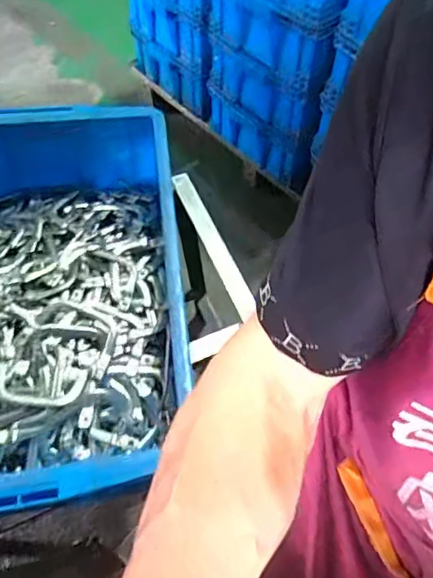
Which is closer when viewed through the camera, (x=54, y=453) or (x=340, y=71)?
(x=54, y=453)

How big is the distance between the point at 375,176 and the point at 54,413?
49.5 cm

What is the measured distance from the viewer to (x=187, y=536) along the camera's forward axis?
0.902ft

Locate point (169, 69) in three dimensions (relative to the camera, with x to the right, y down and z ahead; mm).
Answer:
(-139, -647, 1465)

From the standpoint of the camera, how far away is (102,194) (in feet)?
2.606

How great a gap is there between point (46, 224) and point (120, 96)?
4.004 feet

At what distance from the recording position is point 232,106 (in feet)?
4.450

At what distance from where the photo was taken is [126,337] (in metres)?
0.645

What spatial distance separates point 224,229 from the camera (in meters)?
1.452

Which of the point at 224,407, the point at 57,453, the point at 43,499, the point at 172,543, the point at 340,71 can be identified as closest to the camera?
the point at 172,543

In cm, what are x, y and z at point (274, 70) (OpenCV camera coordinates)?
(13.1, -49.6, 110.9)

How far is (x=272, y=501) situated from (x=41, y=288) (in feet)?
1.536

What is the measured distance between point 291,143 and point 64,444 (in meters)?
0.895

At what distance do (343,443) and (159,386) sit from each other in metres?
0.255

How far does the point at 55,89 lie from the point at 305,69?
1178 millimetres

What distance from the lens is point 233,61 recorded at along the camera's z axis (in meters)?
1.233

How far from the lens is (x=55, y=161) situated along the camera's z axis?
803mm

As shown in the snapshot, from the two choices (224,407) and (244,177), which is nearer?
(224,407)

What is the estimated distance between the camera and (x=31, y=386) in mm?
617

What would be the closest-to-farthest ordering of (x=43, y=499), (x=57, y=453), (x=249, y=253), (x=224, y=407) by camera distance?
(x=224, y=407) → (x=43, y=499) → (x=57, y=453) → (x=249, y=253)

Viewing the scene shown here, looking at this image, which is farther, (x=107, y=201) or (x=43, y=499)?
(x=107, y=201)

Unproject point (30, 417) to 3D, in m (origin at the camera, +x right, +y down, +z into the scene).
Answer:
(-0.207, 0.142, 0.600)

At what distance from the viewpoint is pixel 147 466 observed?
481 mm
